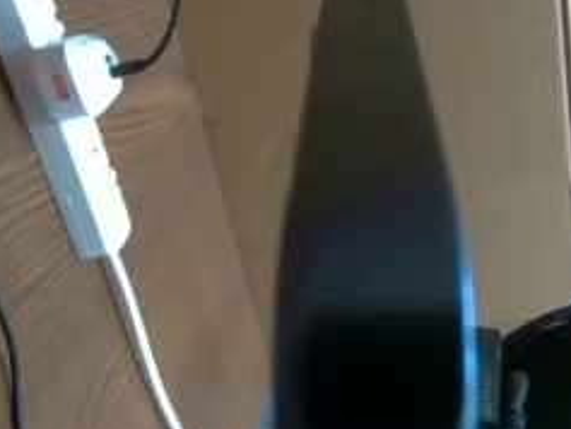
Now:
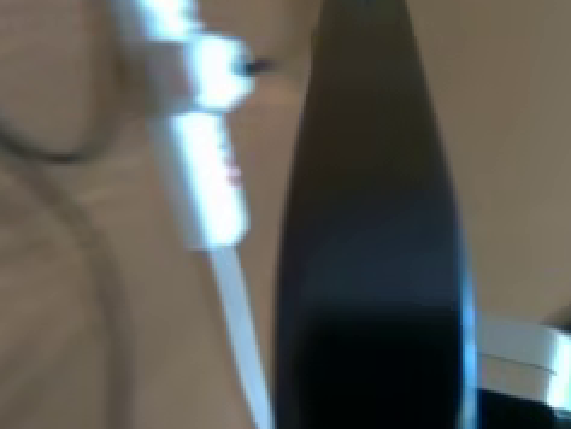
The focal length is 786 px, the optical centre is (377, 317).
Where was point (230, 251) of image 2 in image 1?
[117, 257]
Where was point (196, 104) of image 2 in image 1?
[74, 108]
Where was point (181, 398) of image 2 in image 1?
[83, 407]
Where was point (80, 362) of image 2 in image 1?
out of view
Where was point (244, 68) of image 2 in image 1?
[123, 68]
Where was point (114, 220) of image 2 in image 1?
out of view
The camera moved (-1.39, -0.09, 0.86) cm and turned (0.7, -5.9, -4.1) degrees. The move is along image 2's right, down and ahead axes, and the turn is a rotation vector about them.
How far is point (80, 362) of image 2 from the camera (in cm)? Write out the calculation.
Match in image 1: out of view, so can't triangulate
Estimated depth: about 44.0 cm
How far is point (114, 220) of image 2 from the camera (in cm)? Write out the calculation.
Match in image 1: out of view, so can't triangulate
Estimated depth: about 49.0 cm
